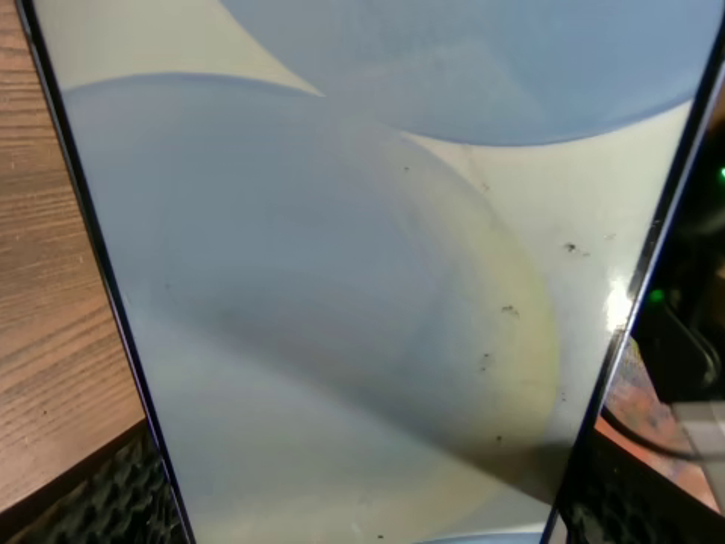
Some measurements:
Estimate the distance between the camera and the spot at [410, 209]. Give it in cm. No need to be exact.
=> 7 cm
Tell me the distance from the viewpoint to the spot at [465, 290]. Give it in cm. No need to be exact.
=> 7 cm
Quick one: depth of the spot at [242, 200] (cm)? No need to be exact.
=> 7 cm
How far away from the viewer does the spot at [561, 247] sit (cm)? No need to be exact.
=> 7 cm
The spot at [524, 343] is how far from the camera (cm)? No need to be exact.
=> 8 cm
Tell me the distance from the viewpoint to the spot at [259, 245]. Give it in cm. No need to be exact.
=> 7 cm
